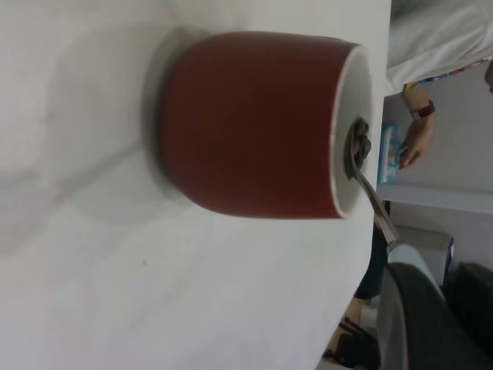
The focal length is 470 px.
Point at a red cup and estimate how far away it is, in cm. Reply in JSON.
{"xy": [263, 105], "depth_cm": 19.1}
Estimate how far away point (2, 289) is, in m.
0.162
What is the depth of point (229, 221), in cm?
30.9
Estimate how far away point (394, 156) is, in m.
1.575
